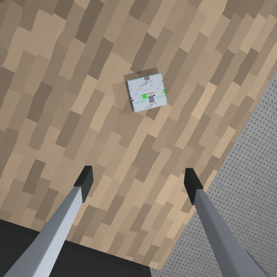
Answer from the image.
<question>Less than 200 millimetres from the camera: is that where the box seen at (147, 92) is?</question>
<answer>no</answer>
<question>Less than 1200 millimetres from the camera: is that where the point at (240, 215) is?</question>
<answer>no</answer>
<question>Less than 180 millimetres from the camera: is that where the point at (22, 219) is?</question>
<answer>no</answer>
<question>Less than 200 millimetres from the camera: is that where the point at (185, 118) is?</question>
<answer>no</answer>
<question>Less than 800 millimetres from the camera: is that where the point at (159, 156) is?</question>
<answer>yes</answer>
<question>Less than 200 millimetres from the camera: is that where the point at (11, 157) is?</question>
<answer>no</answer>
